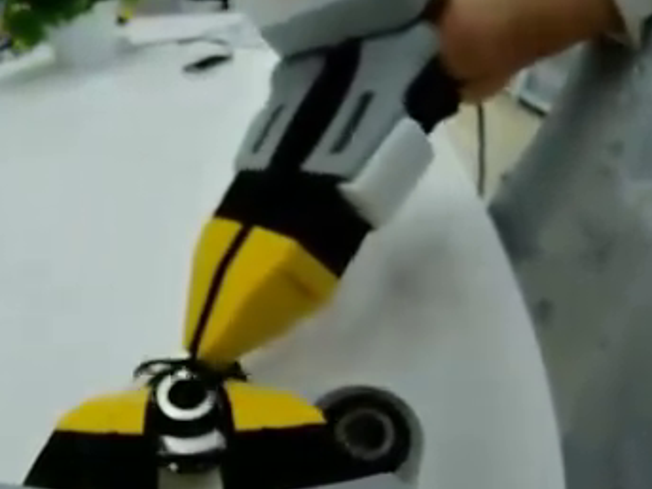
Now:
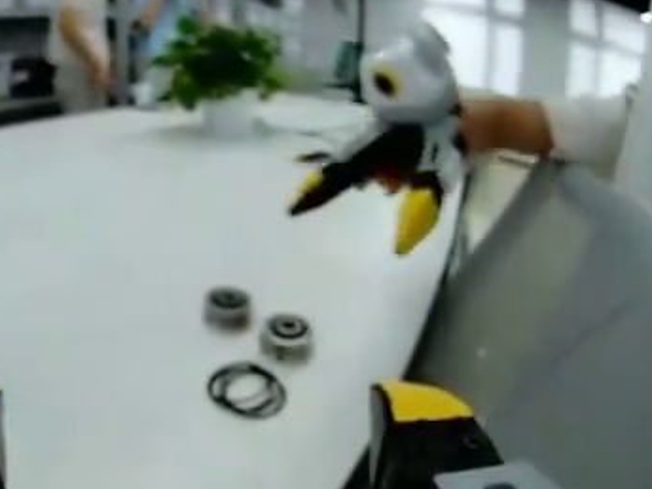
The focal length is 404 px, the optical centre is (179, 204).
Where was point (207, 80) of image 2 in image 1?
[49, 3]
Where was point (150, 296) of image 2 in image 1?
[10, 409]
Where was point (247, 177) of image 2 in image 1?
[127, 106]
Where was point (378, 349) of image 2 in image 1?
[498, 379]
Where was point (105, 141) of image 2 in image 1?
out of view
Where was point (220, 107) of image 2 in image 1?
[72, 33]
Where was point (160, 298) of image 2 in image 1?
[31, 409]
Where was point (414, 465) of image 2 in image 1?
on the gripper
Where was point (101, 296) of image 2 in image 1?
out of view
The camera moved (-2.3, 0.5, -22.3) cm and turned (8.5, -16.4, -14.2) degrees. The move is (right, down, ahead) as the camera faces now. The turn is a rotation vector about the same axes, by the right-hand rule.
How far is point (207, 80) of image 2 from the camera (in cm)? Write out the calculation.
Match in image 1: (49, 3)
Lens distortion: too large to triangulate
Depth by eye ≈ 94.3 cm
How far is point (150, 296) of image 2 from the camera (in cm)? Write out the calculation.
Match in image 1: (10, 409)
Lens distortion: too large to triangulate
Depth by eye ≈ 36.7 cm
